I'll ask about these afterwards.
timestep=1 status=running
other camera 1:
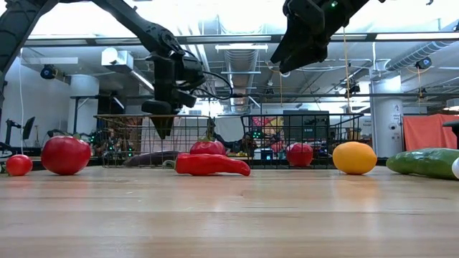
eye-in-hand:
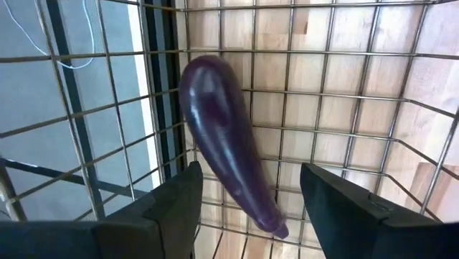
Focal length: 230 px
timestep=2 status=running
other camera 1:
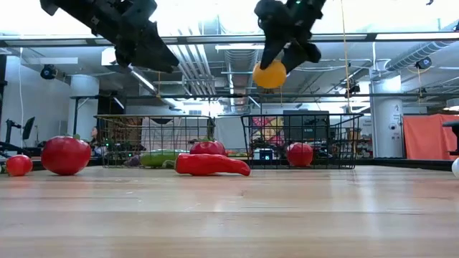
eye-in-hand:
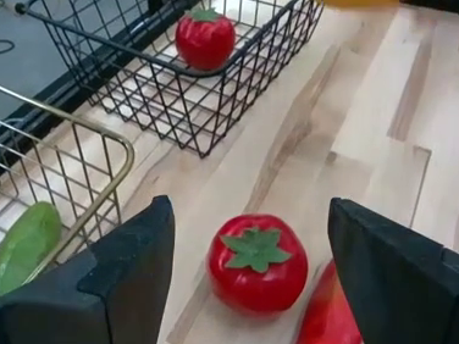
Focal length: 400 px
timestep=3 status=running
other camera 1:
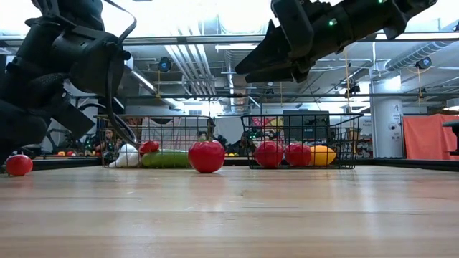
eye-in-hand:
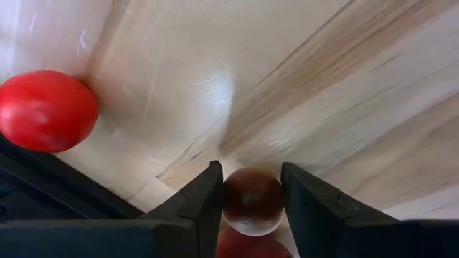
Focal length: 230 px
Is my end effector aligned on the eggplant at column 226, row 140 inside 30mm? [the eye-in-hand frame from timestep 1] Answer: yes
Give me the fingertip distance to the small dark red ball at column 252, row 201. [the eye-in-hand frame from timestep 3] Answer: The gap from the gripper tips to the small dark red ball at column 252, row 201 is around 18mm.
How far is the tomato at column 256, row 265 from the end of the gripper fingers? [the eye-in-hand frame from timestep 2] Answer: The gap between the jaw tips and the tomato at column 256, row 265 is about 145mm.
